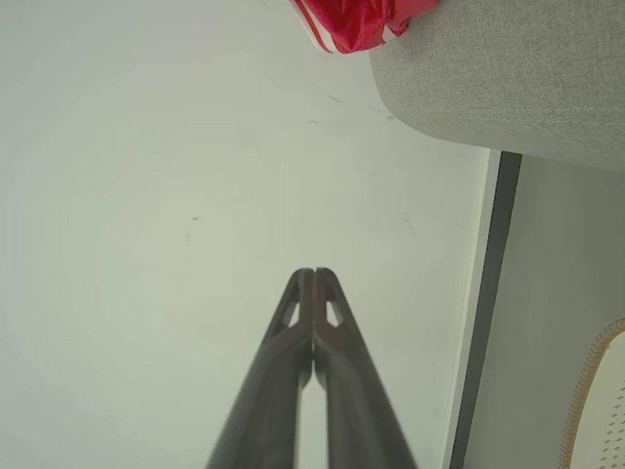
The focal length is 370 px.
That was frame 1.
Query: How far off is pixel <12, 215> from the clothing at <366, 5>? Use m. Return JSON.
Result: {"answer_m": 0.659}
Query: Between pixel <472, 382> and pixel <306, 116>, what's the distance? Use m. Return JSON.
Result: {"answer_m": 0.707}
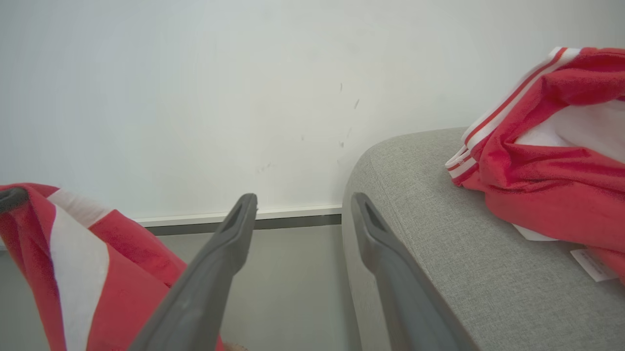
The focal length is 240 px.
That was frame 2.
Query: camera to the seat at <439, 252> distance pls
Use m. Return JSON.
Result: {"answer_m": 0.207}
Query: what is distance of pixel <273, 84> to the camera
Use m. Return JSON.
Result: {"answer_m": 0.465}
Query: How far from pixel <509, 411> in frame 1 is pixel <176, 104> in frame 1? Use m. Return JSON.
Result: {"answer_m": 0.853}
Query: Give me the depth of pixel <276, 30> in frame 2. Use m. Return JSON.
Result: {"answer_m": 0.412}
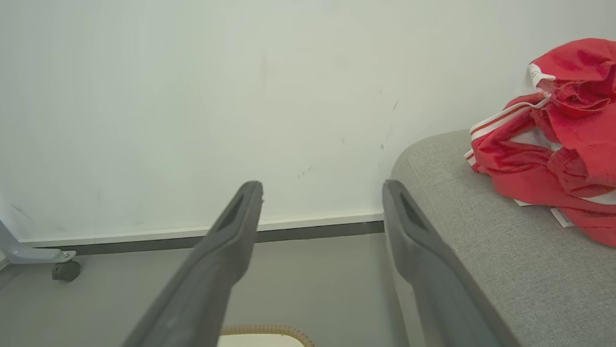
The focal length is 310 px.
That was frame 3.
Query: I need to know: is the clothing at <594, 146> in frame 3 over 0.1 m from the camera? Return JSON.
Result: {"answer": true}
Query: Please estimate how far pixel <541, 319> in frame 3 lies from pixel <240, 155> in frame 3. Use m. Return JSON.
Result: {"answer_m": 0.648}
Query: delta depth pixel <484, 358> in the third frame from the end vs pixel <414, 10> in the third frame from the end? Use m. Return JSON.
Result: {"answer_m": 0.551}
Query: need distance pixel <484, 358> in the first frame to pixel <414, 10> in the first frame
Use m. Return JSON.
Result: {"answer_m": 0.778}
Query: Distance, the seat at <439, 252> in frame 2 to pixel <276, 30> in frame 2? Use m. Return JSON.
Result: {"answer_m": 0.440}
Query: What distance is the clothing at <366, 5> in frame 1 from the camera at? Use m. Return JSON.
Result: {"answer_m": 0.248}
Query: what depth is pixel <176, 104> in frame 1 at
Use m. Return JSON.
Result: {"answer_m": 0.582}
